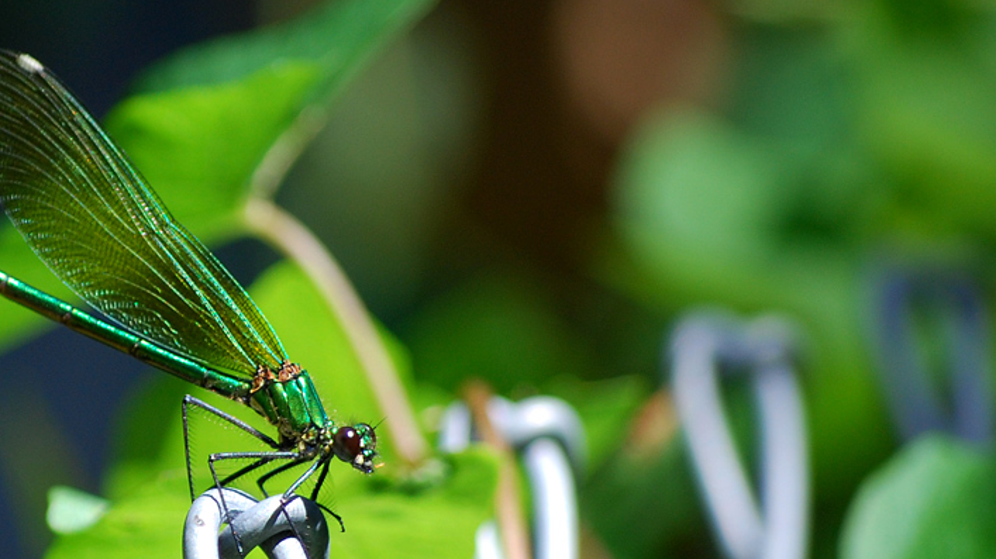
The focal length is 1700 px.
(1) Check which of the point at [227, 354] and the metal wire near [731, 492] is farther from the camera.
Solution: The metal wire near [731, 492].
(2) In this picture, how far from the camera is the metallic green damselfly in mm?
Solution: 134 mm.
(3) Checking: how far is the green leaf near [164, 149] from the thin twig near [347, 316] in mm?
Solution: 21 mm.
